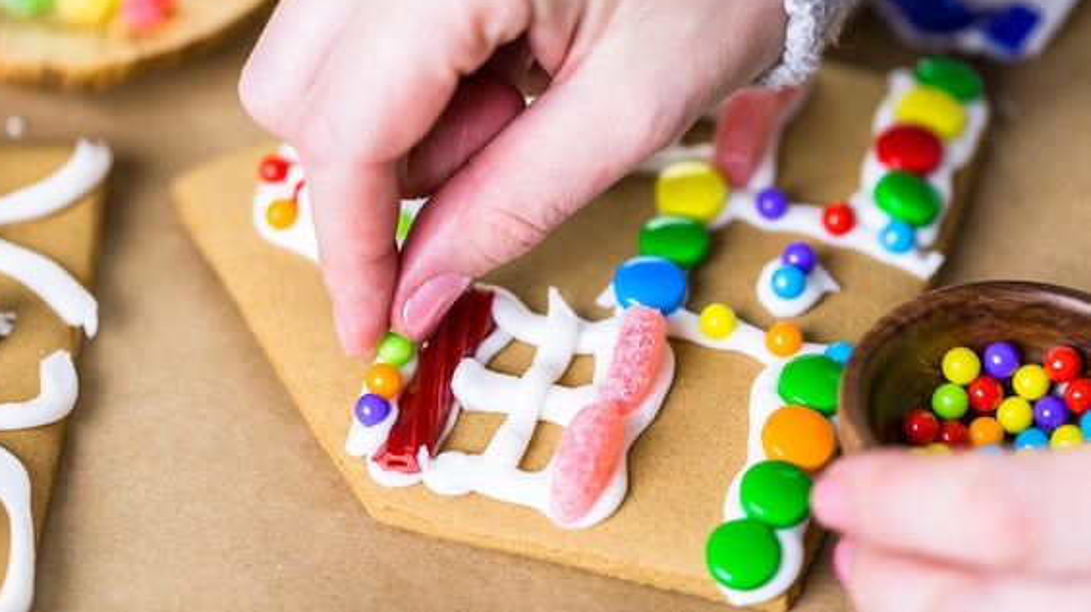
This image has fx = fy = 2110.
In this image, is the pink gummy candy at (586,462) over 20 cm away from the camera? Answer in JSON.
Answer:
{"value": true}
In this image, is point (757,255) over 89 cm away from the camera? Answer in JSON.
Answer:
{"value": false}
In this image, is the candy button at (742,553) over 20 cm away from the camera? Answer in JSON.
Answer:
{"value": true}
